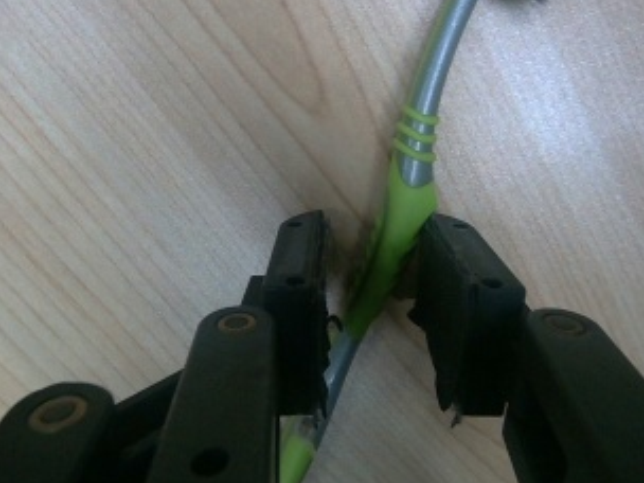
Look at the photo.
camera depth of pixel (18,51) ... 99 millimeters
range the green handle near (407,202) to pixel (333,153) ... 20 millimeters
